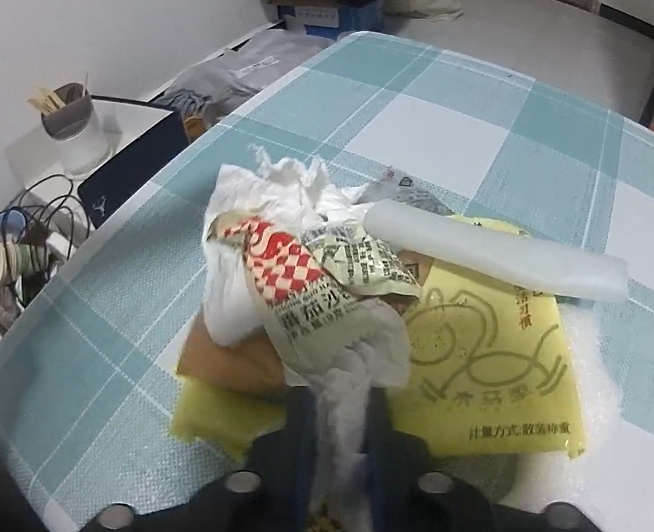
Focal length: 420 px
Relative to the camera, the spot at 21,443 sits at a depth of 5.2 in.
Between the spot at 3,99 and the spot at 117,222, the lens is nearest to the spot at 117,222.
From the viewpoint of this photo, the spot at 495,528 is 2.3 in away.
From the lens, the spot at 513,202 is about 7.4 in away.
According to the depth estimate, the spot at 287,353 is 4.8 in from the camera.
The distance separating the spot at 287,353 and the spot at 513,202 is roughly 5.3 in.
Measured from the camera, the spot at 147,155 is 25.5 in away.
